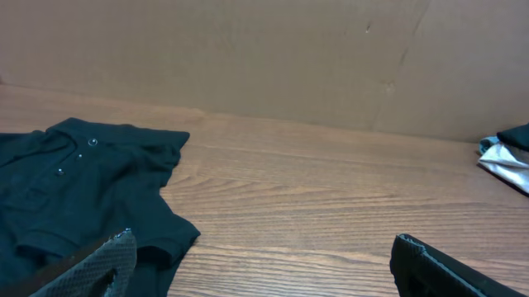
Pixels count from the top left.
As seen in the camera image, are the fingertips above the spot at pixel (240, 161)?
no
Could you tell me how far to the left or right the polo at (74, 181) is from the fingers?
left: 22.9 cm
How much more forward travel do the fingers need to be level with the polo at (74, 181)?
19.8 cm
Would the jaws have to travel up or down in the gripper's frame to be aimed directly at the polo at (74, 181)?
down
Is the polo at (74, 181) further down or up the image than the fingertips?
up
